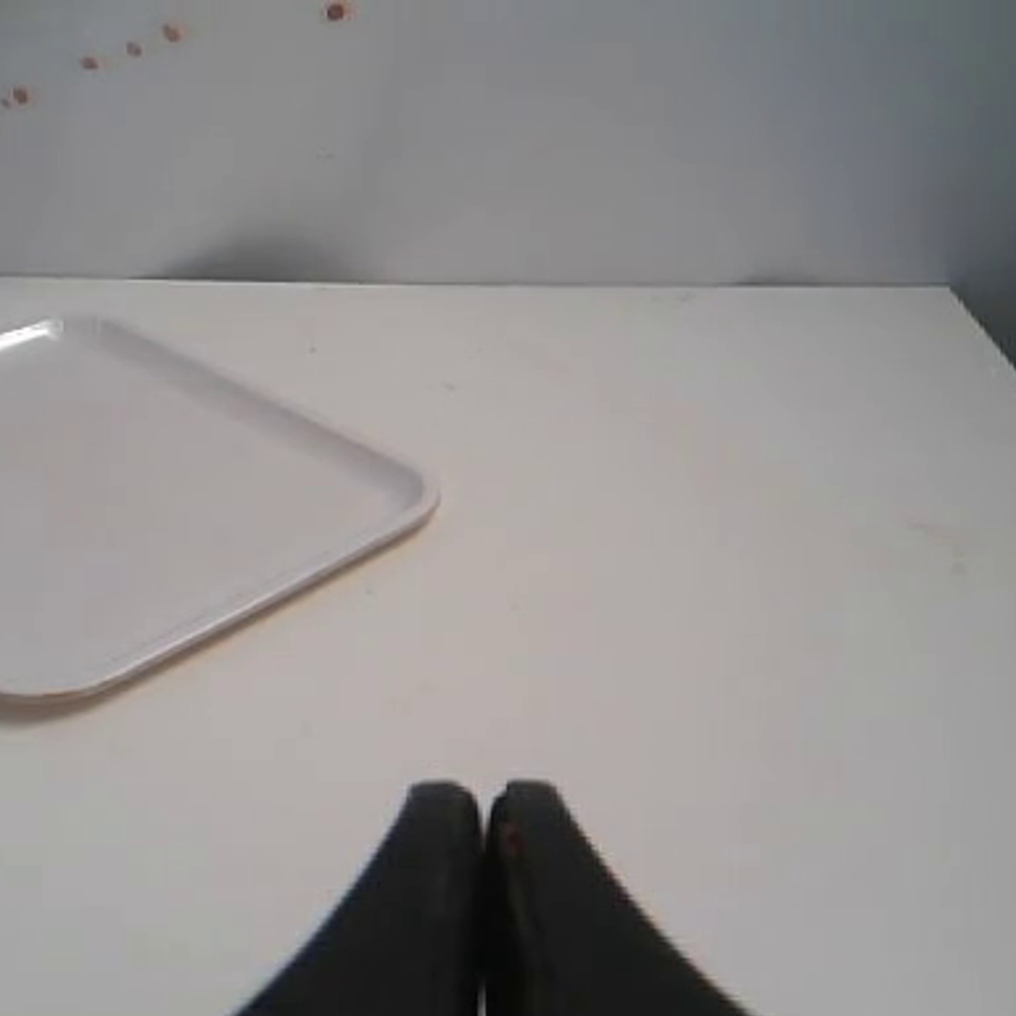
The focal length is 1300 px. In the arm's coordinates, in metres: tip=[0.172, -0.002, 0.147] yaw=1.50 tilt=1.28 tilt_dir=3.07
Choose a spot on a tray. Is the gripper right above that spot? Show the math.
Tray: pixel (56, 500)
Going straight down, the gripper lands: below the image
Offset right in the image ≈ -0.155 m
Offset up in the image ≈ 0.357 m
Image right, in the arm's axes = (cos(yaw), sin(yaw)) = (cos(1.50), sin(1.50)) = (0.071, 0.997)
Image up, in the arm's axes = (-sin(yaw), cos(yaw)) = (-0.997, 0.071)
Move = offset right · image right + offset up · image up = -0.155 · (0.071, 0.997) + 0.357 · (-0.997, 0.071) = (-0.367, -0.129) m
New position = tip + move = (0.172, -0.002) + (-0.367, -0.129) = (-0.195, -0.131) m
Distance to move = √((-0.367)² + (-0.129)²) = 0.389 m
Lined up (within 0.02 m)? 0.389 ≥ 0.02, so no
